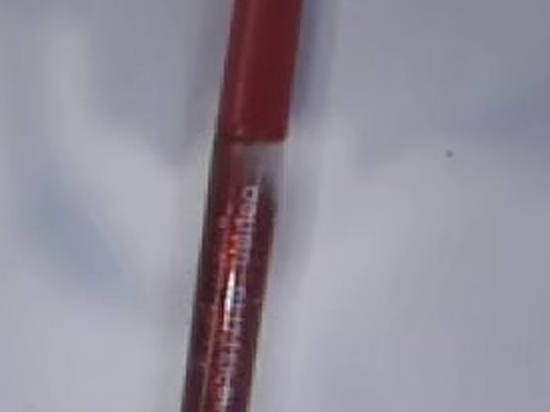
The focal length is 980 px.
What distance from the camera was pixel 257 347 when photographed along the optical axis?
210 millimetres

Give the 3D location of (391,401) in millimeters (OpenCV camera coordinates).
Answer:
(25, 42, 212)

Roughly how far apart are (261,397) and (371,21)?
0.083 metres

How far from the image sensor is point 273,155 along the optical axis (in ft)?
0.632

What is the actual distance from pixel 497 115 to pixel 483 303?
3.9cm

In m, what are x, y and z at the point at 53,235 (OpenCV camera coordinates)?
(-0.047, 0.006, 0.207)

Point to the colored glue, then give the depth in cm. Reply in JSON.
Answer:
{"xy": [235, 287], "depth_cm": 19.4}

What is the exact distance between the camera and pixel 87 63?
0.199m

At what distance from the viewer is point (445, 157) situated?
200 millimetres

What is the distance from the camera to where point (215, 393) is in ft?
0.656

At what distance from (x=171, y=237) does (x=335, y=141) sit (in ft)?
0.130

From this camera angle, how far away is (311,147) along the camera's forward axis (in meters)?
0.200

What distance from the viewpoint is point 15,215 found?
0.206 m

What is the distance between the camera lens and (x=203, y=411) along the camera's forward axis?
20.1 centimetres

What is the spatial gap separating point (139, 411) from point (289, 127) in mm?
72
